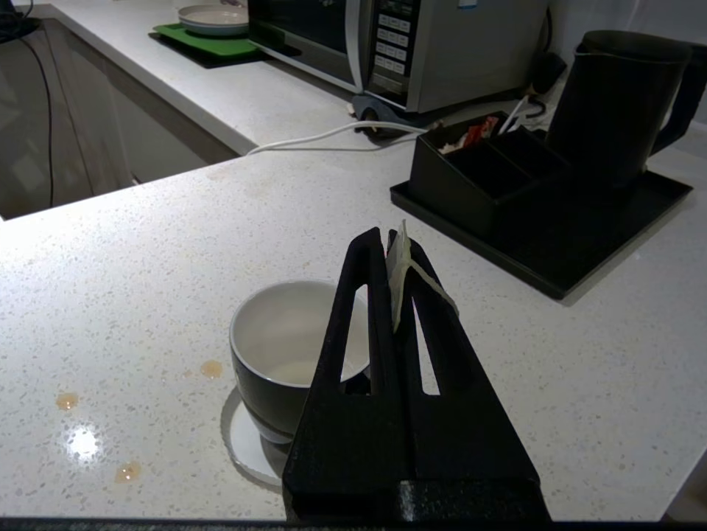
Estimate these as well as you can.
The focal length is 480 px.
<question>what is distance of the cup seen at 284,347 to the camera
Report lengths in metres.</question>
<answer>~0.346 m</answer>
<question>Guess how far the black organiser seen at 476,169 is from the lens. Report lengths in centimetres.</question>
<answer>~56.0 cm</answer>
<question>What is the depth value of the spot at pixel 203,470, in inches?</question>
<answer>~12.5 in</answer>
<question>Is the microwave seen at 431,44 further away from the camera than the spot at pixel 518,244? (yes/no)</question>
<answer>yes</answer>
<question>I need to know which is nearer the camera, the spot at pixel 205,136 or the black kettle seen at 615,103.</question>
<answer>the black kettle seen at 615,103</answer>
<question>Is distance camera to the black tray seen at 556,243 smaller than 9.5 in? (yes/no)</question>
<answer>no</answer>
